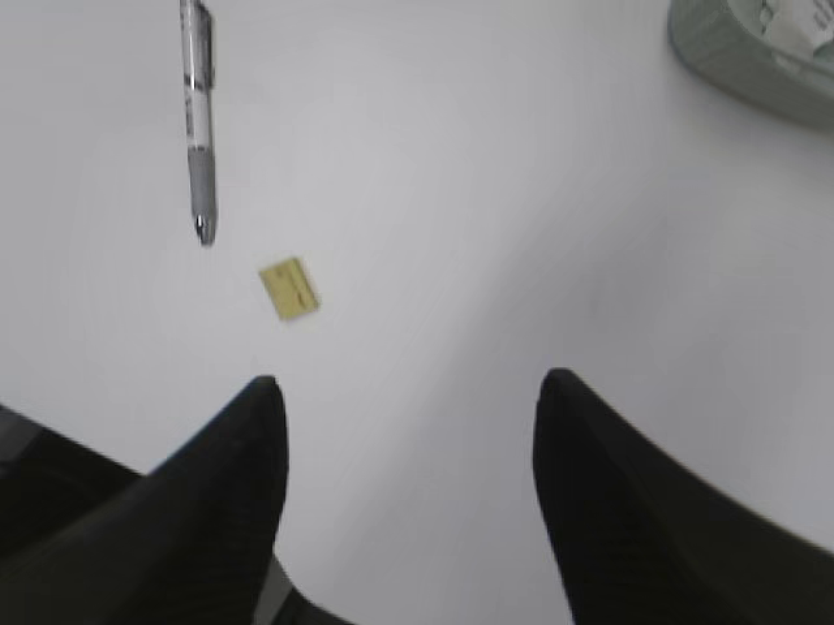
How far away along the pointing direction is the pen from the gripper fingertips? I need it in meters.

~0.262 m.

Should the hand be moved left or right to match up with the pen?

Left.

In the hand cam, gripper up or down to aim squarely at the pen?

Up.

